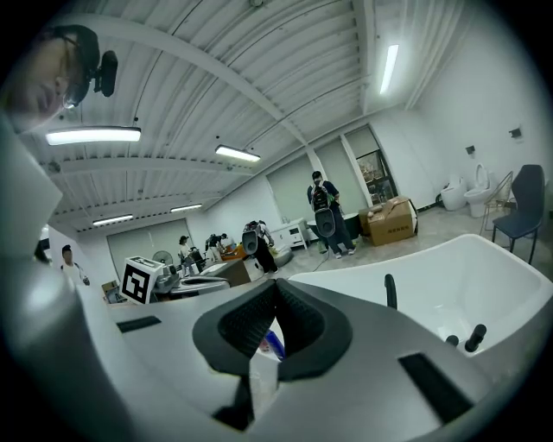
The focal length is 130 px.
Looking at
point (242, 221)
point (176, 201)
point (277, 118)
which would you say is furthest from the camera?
point (242, 221)

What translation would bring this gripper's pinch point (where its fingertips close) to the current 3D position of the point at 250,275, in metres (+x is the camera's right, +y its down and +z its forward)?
(-0.663, 1.340, 2.811)

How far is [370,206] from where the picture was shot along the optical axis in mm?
2973

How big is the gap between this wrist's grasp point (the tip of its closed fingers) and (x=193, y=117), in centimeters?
235.9

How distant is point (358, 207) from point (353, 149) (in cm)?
156.6

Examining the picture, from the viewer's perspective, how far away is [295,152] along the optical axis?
3554 mm

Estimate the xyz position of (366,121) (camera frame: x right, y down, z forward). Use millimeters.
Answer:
(2263, -2464, 2513)

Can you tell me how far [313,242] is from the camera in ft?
12.231

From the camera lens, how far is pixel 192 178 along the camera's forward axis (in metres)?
3.068

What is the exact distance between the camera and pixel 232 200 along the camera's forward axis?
4.959 m

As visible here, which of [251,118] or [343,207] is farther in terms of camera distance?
[343,207]

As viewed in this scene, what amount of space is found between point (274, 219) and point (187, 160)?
116.46 inches

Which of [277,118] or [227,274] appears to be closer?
[227,274]

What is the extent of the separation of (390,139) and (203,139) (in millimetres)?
4159

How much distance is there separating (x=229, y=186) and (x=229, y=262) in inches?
145.95

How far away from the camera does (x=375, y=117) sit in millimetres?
2377

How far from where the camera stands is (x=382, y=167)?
277.8 centimetres

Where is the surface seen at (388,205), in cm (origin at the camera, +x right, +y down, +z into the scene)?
(201.8, -22.6, 198.0)

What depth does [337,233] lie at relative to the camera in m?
2.185

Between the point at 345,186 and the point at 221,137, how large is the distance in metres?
3.173

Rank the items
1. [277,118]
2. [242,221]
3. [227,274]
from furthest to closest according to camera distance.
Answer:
[242,221] > [277,118] > [227,274]

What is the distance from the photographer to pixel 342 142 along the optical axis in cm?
301.0

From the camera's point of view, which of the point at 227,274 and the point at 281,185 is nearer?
the point at 227,274

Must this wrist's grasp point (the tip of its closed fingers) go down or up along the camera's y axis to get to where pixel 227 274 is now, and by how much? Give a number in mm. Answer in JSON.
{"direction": "down", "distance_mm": 625}

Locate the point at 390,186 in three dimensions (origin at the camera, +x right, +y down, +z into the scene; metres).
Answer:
(2.950, -0.828, 2.787)

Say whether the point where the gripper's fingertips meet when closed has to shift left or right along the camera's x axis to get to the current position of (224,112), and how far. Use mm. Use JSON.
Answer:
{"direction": "left", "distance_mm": 826}

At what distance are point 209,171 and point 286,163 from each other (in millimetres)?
2178
